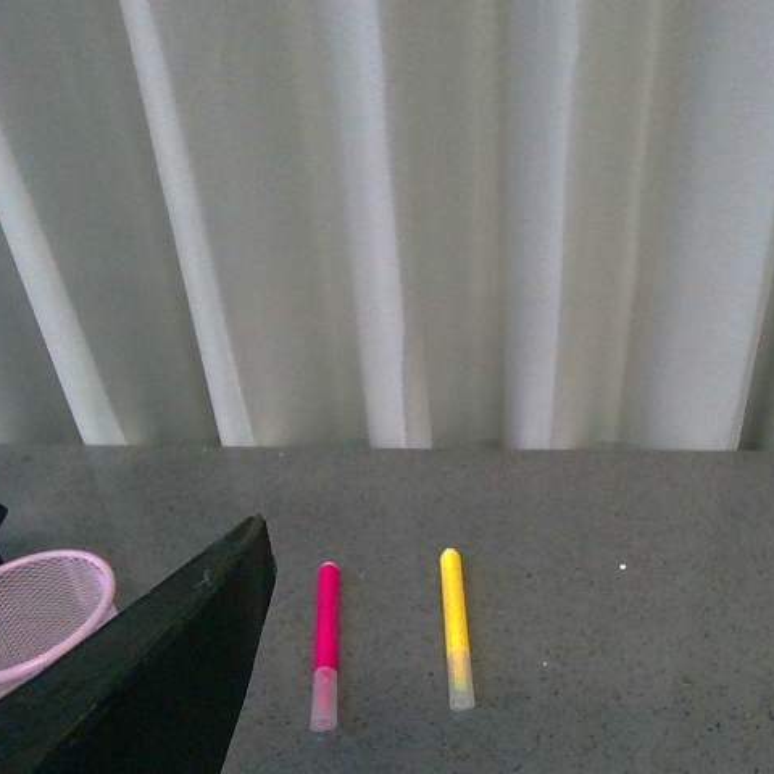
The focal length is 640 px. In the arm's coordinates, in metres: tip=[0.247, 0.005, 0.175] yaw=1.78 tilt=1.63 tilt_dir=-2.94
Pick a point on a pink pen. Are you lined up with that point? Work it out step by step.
Pink pen: at (328, 629)
Going straight down, the gripper lands: below the picture
Offset right in the picture ~ -0.114 m
Offset up in the picture ~ 0.238 m
Picture right, in the arm's axes = (cos(yaw), sin(yaw)) = (cos(1.78), sin(1.78)) = (-0.208, 0.978)
Picture up, in the arm's axes = (-sin(yaw), cos(yaw)) = (-0.978, -0.208)
Move = offset right * picture right + offset up * picture up = -0.114 * (-0.208, 0.978) + 0.238 * (-0.978, -0.208) = (-0.209, -0.161) m
New position = tip + move = (0.247, 0.005) + (-0.209, -0.161) = (0.038, -0.156) m
Distance to move = sqrt((-0.209)**2 + (-0.161)**2) = 0.264 m
Lined up (within 0.02 m)? 0.264 >= 0.02, so no
